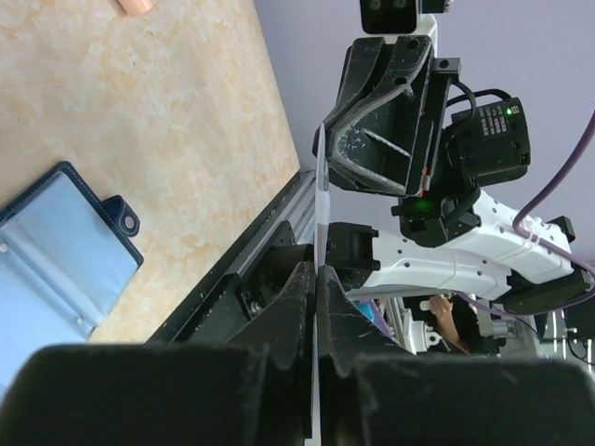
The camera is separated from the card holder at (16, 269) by 25.1 cm.
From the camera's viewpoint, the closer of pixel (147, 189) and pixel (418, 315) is pixel (147, 189).
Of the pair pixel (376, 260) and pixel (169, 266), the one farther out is pixel (376, 260).
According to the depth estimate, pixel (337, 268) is 49.9 cm from the camera.
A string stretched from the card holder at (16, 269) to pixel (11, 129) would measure 9.2 cm.
